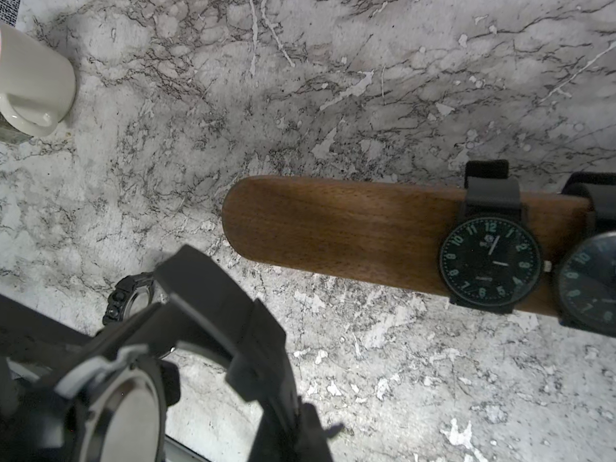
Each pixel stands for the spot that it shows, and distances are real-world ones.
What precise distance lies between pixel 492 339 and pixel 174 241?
27.7 centimetres

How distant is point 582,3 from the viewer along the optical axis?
0.230 metres

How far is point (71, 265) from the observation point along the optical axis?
38.0 centimetres

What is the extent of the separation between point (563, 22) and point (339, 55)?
151mm

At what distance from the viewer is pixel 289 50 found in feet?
0.999

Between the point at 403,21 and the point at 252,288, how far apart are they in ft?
0.770

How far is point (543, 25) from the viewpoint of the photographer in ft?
0.778

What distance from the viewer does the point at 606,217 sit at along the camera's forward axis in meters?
0.137

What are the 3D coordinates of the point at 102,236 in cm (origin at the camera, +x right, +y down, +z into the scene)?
(-22.9, 0.5, 36.7)

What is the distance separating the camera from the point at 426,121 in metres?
0.257

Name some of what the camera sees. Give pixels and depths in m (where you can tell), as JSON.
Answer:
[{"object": "brown wooden stand", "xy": [343, 232], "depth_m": 0.183}, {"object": "black watch", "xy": [126, 444]}]

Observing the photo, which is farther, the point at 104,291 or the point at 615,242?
the point at 104,291

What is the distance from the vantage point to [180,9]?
1.168 ft

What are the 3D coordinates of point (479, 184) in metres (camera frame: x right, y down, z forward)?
(0.080, -0.020, 0.165)

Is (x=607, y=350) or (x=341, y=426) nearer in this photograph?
(x=607, y=350)

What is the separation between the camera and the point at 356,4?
0.286m

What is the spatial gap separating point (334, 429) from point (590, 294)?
0.180 meters

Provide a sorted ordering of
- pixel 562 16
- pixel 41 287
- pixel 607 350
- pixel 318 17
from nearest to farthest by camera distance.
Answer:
pixel 607 350 < pixel 562 16 < pixel 318 17 < pixel 41 287
